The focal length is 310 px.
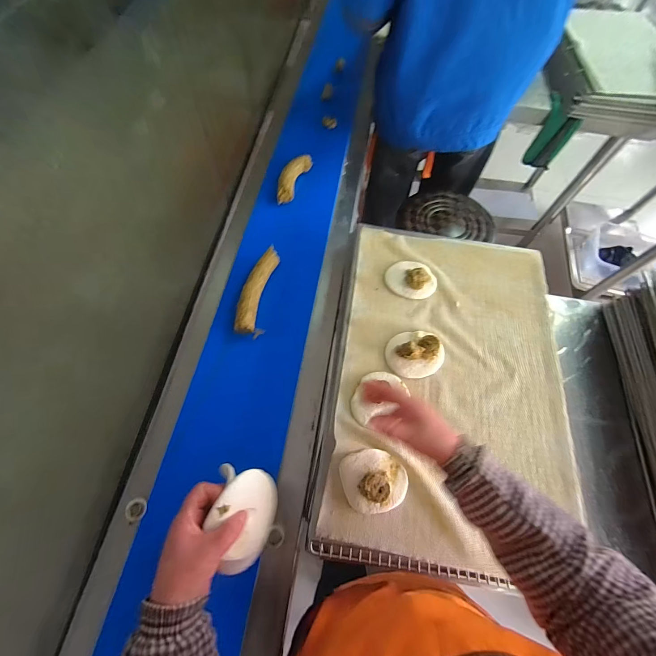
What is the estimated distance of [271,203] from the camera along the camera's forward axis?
2.587 feet

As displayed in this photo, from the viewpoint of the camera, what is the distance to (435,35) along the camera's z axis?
2.282 ft

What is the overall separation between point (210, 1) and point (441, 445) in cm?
263.4

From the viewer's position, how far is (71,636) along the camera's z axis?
433 mm

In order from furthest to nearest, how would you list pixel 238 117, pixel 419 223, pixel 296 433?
pixel 238 117
pixel 419 223
pixel 296 433

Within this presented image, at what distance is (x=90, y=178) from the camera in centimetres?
64.8

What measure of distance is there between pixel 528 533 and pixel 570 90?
138.1 cm

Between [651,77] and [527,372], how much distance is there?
4.095 ft

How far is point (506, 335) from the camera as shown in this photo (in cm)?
58.8

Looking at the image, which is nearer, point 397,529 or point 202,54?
point 397,529

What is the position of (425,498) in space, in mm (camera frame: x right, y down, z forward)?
(146, 255, 467)

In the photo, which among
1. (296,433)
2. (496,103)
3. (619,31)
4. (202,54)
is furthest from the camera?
(202,54)

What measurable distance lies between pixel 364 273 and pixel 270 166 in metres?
0.459

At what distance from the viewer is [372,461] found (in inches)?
18.94

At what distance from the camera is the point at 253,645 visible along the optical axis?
0.436 metres

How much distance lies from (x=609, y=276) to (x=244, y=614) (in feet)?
5.814

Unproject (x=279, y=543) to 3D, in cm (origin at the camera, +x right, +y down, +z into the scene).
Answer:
(-7.4, 32.7, 47.5)

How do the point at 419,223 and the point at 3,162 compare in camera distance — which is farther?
the point at 419,223

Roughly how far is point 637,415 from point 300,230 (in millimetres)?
808

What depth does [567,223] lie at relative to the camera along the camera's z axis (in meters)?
1.685

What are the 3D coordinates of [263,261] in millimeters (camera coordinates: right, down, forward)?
(-139, -143, 675)

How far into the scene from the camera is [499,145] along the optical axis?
1.768 metres

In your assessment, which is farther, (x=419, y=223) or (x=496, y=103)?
(x=419, y=223)
